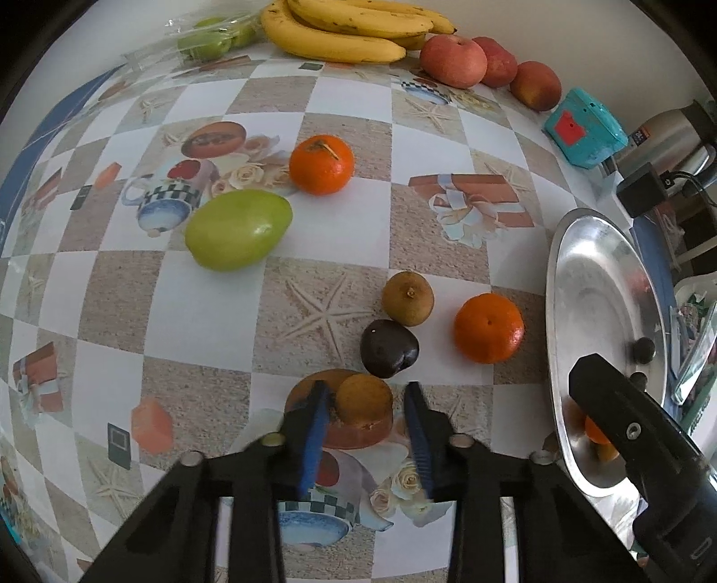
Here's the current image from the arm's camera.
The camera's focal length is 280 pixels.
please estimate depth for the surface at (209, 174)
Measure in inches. about 5.7 inches
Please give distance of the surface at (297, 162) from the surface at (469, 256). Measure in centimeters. about 11.6 centimeters
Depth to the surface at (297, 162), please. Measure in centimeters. about 12.9 centimeters
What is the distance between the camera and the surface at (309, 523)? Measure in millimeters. about 111 millimeters
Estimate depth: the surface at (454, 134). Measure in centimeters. about 18.6 centimeters
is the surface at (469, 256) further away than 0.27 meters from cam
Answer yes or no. no
